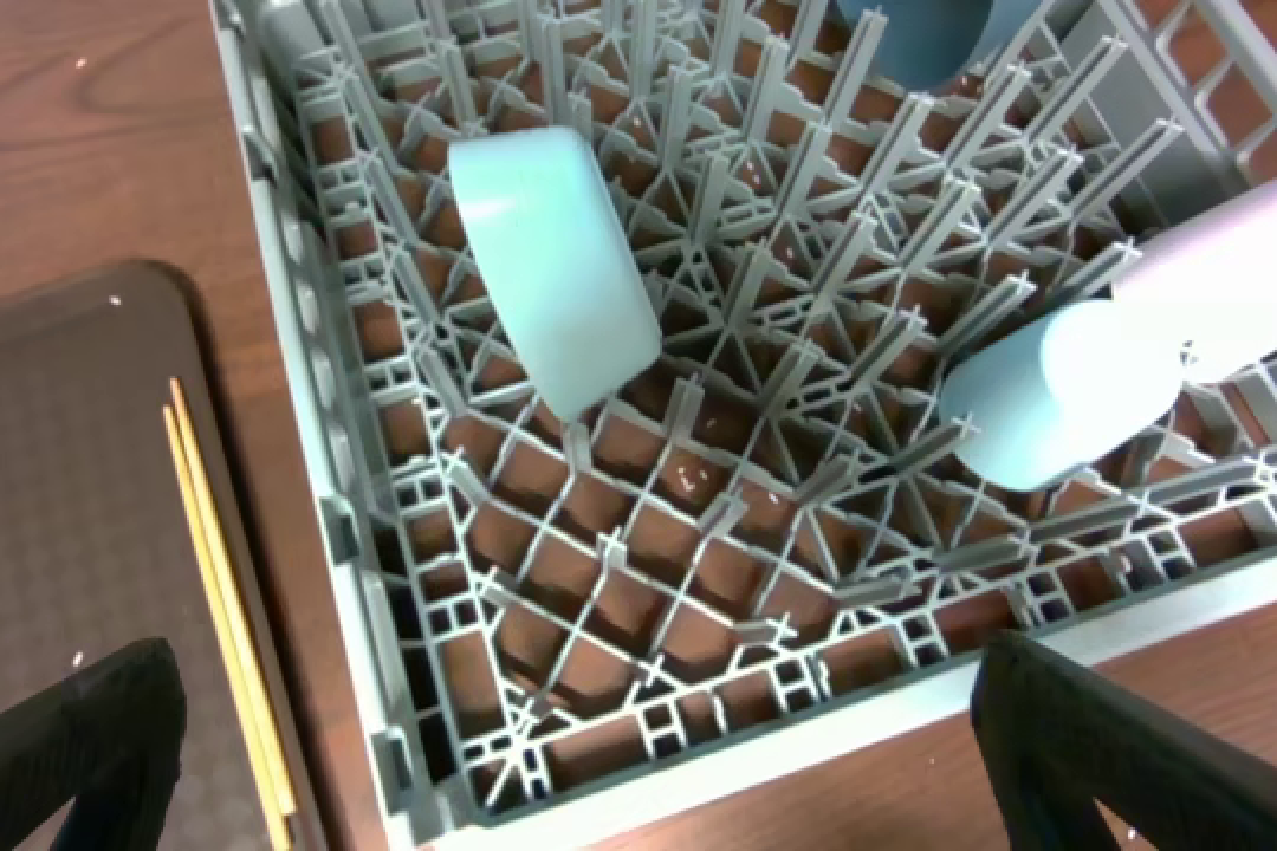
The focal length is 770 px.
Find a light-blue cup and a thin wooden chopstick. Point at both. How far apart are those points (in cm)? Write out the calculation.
Light-blue cup: pixel (547, 237), depth ≈ 25.2 cm
Thin wooden chopstick: pixel (169, 414), depth ≈ 42.6 cm
Offset across the image ≈ 22.7 cm
Depth offset = 42.6 - 25.2 = 17.4 cm
Total distance = √(offset across the image² + depth offset²) = √(22.7² + 17.4²) = 28.6 cm
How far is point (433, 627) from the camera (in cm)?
38.6
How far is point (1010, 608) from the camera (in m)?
0.39
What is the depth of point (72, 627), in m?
0.40
